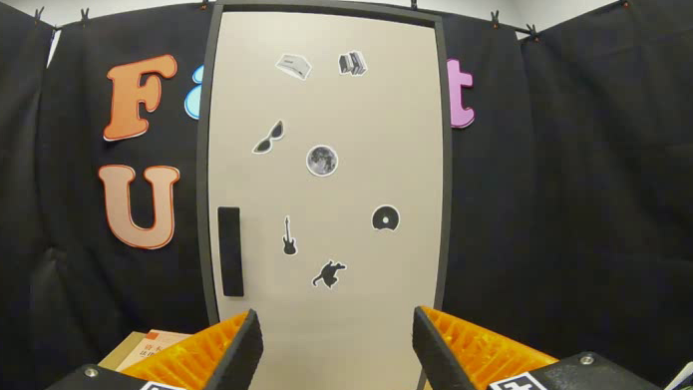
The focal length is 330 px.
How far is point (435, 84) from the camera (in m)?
0.476
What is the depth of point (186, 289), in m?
0.918
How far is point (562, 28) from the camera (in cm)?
92.1
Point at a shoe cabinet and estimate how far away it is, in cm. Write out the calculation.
Location: (327, 205)
Endpoints: (198, 206), (449, 206)
Size in pixels = 449 - 198 = 251 px
True size ~ 37.1 cm
Depth = focal length * true size / size in pixels = 330 * 37.1 / 251 = 48.8 cm
